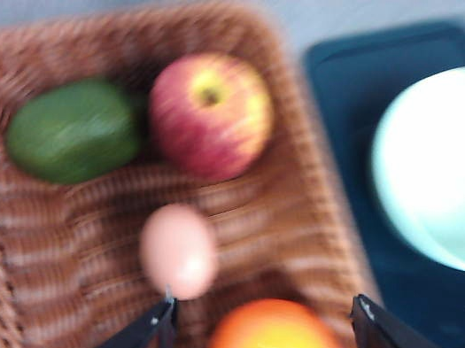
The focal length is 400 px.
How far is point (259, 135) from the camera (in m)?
0.237
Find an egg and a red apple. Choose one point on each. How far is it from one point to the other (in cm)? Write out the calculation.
Egg: at (178, 243), depth ≈ 23.8 cm
Red apple: at (211, 114), depth ≈ 21.9 cm
Gap in the image plane ≈ 7.5 cm
Depth gap = 23.8 - 21.9 = 1.9 cm
Total distance = √(gap in the image plane² + depth gap²) = √(7.5² + 1.9²) = 7.7 cm
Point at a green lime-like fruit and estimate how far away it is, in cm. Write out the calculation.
Pixel: (73, 133)
Edges: (11, 158), (135, 109)
Apparent size = √((135 - 11)² + (158 - 109)²) = 133 px
True size ≈ 7.4 cm
Distance = focal length · true size / apparent size = 400 · 7.4 / 133 = 22.3 cm
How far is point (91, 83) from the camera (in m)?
0.230
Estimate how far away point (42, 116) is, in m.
0.219
